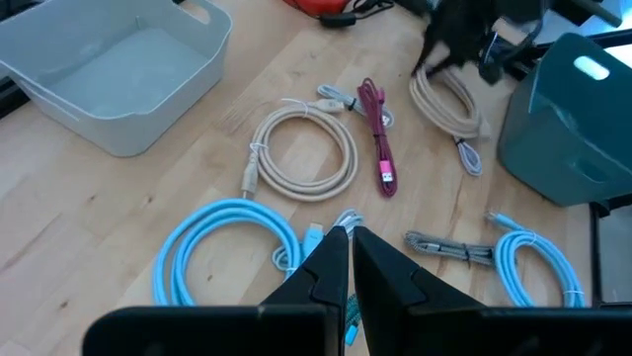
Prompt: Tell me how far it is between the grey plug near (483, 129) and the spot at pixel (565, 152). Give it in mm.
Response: 126 millimeters

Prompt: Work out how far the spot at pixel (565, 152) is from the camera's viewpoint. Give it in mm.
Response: 429 millimeters

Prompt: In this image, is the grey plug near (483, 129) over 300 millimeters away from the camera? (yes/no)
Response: yes

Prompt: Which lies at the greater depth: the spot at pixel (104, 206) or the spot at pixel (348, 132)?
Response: the spot at pixel (348, 132)

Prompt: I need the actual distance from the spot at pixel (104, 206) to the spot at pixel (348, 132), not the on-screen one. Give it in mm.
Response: 293 millimeters

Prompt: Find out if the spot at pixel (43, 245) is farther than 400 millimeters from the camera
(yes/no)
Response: no

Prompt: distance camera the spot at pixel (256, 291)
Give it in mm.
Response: 322 millimeters

